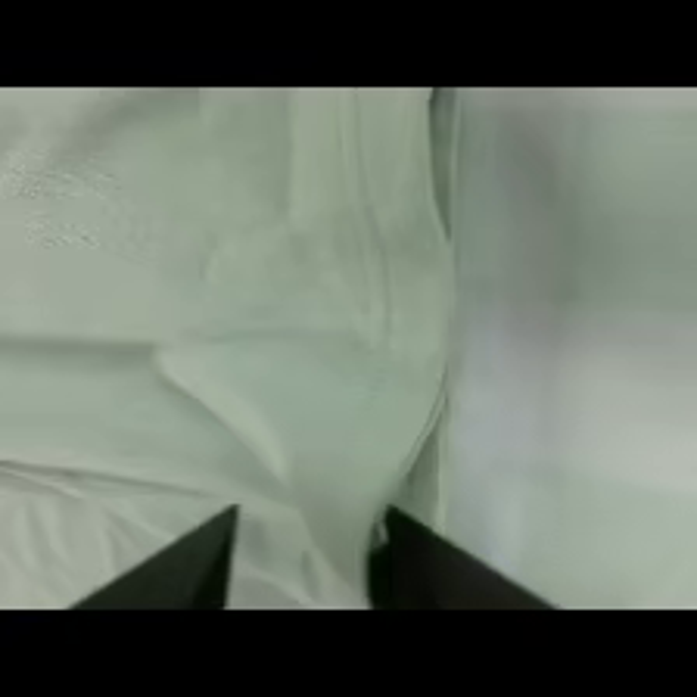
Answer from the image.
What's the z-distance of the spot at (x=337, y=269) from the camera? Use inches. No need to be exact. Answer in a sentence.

The spot at (x=337, y=269) has a depth from the camera of 7 inches.

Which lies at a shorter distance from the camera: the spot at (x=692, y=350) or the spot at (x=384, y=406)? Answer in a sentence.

Checking the spot at (x=692, y=350) against the spot at (x=384, y=406), the one with less depth is the spot at (x=692, y=350).

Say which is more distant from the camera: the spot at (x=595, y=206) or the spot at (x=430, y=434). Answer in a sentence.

When the spot at (x=595, y=206) and the spot at (x=430, y=434) are compared by camera distance, the farther is the spot at (x=430, y=434).

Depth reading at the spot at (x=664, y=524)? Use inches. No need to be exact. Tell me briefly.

The spot at (x=664, y=524) is at a depth of 7 inches.

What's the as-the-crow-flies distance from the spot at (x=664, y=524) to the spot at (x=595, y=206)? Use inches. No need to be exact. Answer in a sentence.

The actual distance between the spot at (x=664, y=524) and the spot at (x=595, y=206) is close to 3 inches.

